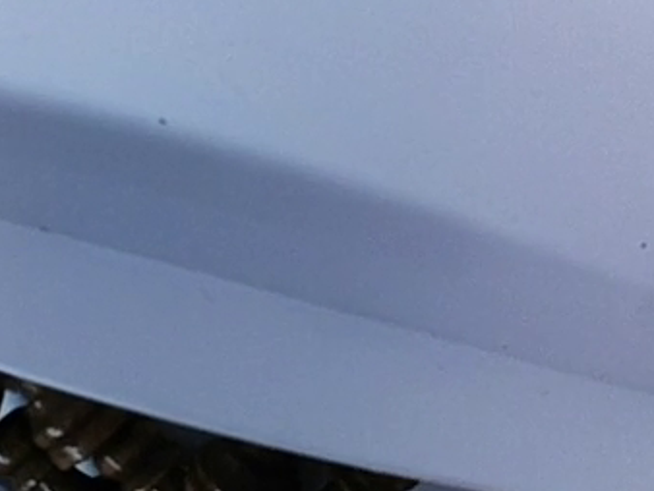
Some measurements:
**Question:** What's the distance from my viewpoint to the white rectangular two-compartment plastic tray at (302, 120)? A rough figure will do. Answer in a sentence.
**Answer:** The white rectangular two-compartment plastic tray at (302, 120) sits about 8 centimetres away.

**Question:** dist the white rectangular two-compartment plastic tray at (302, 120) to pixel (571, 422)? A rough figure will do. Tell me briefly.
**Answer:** Straight line: 5 centimetres.

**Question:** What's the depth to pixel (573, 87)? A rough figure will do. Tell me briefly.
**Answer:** Maybe 8 centimetres.

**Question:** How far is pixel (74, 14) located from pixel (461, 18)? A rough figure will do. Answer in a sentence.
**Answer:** That's roughly 5 centimetres.

